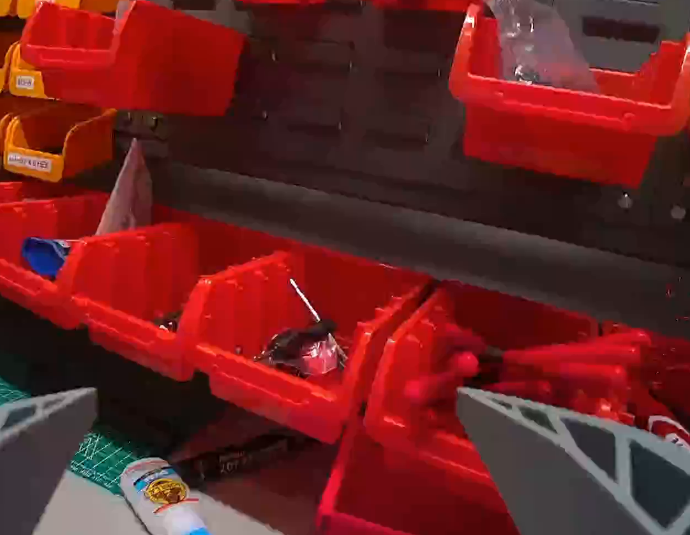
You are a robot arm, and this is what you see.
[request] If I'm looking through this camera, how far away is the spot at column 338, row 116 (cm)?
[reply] 44.5 cm
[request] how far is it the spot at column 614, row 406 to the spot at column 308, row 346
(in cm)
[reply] 18.4 cm
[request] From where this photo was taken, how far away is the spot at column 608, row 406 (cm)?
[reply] 23.8 cm
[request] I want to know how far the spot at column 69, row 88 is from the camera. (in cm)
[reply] 36.4 cm
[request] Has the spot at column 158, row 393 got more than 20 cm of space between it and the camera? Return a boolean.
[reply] true
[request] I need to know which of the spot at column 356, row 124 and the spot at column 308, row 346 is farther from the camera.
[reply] the spot at column 356, row 124
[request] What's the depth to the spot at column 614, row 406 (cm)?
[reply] 23.9 cm
